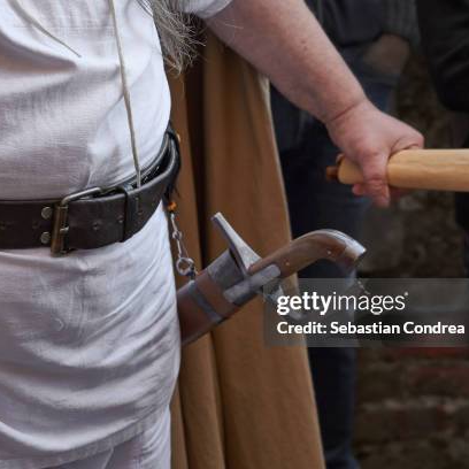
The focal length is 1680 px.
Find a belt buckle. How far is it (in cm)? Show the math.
Pixel: (63, 220)
Opposite edges: (51, 253), (86, 189)
Size in the image = sqrt((86 - 51)**2 + (253 - 189)**2) = 73 px
Physical size ~ 7.8 cm
Depth = focal length * physical size / size in the image = 1680 * 7.8 / 73 = 179.5 cm
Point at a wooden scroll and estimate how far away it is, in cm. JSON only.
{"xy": [446, 169], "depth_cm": 199.0}
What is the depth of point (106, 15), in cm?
180.2
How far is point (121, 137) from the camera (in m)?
1.83
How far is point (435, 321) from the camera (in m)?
2.46
